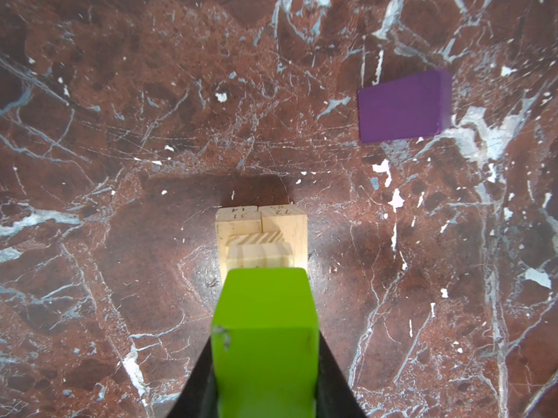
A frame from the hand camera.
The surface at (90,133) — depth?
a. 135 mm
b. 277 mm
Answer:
a
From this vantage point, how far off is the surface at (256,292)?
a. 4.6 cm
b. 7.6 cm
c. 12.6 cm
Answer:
b
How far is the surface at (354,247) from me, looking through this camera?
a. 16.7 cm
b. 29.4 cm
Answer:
a
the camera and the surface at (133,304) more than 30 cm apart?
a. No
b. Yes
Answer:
a
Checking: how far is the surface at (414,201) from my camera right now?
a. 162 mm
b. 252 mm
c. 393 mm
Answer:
a
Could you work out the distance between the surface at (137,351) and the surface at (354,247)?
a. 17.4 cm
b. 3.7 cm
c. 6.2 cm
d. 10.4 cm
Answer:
a
